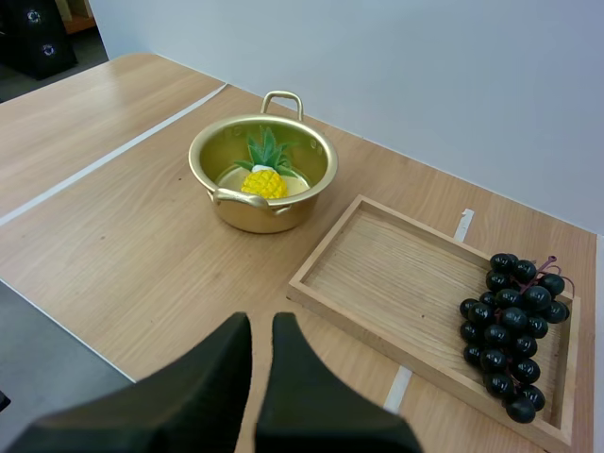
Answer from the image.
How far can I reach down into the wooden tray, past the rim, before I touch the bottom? About 1.6cm
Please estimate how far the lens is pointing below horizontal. About 48 degrees
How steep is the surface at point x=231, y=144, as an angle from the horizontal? About 74 degrees
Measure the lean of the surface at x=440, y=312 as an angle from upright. About 89 degrees
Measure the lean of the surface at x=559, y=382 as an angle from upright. About 6 degrees
